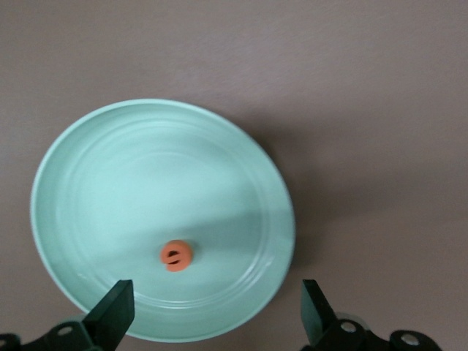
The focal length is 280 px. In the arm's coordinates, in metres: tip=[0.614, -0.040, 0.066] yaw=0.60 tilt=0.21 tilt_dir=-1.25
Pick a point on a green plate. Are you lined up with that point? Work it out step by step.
Green plate: at (161, 183)
Going straight down, the gripper lands at: (227, 233)
Gap right in the image ≈ -0.050 m
Gap up in the image ≈ 0.042 m
Image right, in the arm's axes = (cos(yaw), sin(yaw)) = (cos(0.60), sin(0.60)) = (0.825, 0.565)
Image up, in the arm's axes = (-sin(yaw), cos(yaw)) = (-0.565, 0.825)
Move = gap right · image right + gap up · image up = -0.050 · (0.825, 0.565) + 0.042 · (-0.565, 0.825) = (-0.065, 0.006) m
Goal = tip + move = (0.614, -0.040) + (-0.065, 0.006) = (0.549, -0.034) m
Distance to move = √((-0.065)² + 0.006²) = 0.065 m
Lined up (within 0.02 m)? 0.065 ≥ 0.02, so no
